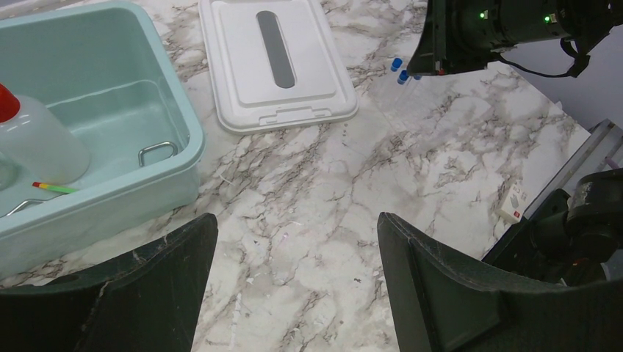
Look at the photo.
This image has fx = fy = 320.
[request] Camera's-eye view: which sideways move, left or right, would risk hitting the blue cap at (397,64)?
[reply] right
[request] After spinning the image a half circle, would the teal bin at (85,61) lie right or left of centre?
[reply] right
